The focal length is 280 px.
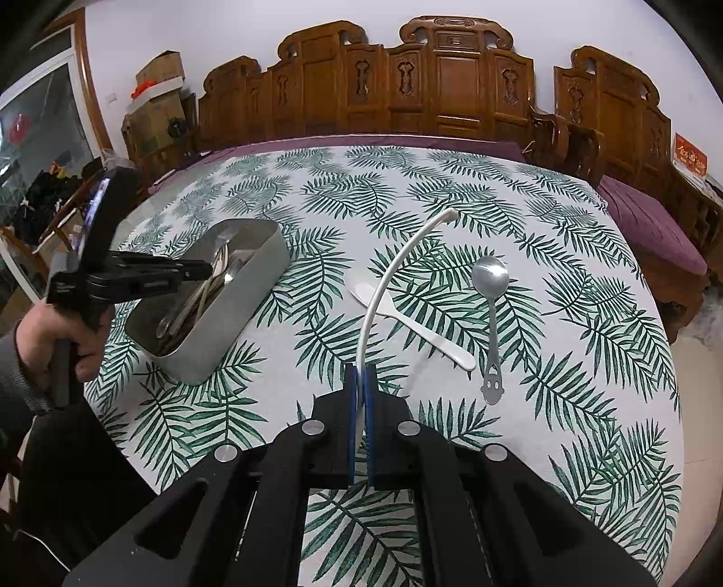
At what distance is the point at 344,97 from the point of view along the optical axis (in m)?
1.122

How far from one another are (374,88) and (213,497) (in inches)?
58.52

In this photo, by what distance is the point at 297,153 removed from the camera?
0.700 metres

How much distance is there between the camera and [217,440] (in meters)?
0.197

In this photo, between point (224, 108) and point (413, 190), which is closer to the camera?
point (413, 190)

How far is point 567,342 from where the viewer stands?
21.8cm

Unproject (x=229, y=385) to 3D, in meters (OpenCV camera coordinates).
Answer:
(-0.123, 0.076, 0.234)

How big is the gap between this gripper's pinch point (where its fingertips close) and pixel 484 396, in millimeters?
129

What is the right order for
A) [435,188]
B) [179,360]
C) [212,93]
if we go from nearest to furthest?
[179,360] < [435,188] < [212,93]

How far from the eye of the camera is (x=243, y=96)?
1280 mm

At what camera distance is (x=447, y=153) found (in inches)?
22.83

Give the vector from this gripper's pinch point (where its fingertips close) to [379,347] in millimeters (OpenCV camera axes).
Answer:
(16, 2, 118)

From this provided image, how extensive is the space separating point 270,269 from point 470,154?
0.565 meters

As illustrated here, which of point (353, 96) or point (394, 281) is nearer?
point (394, 281)

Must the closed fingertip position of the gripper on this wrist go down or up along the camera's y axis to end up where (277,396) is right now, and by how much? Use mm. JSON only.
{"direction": "down", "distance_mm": 43}

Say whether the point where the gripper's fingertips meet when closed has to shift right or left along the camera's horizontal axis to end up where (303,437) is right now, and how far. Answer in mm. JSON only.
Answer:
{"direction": "left", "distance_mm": 18}

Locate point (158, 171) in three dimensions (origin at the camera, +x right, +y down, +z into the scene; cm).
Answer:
(-137.0, -91.0, 136.5)

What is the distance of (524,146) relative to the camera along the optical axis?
3.025ft

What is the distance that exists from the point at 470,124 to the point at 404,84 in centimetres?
36.6

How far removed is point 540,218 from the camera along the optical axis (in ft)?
1.194

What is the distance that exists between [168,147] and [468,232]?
2.058 meters

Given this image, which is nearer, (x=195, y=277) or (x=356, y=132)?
(x=195, y=277)

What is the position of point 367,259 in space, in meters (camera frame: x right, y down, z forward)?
(0.009, -0.054, 0.331)

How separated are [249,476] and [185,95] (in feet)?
8.230

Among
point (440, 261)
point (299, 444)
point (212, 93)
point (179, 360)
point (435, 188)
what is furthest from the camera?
point (212, 93)

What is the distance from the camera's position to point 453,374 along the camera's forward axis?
0.220 metres

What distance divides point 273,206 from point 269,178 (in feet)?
0.574
